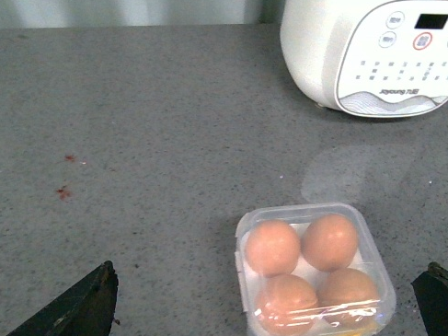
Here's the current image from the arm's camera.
(1) Under 0.4 m from my fingertips to the egg at 330,238?
Solution: Yep
